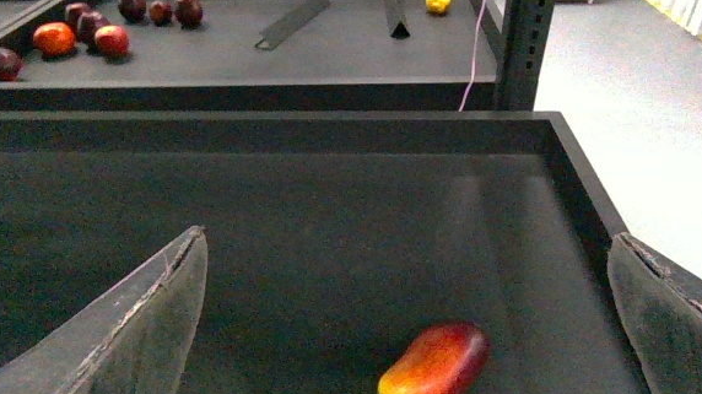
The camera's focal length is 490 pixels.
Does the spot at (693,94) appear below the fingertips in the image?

no

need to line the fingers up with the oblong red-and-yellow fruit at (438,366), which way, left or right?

right

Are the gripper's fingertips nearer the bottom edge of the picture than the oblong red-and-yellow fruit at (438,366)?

no

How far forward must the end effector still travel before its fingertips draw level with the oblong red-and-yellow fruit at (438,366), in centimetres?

21.4 cm

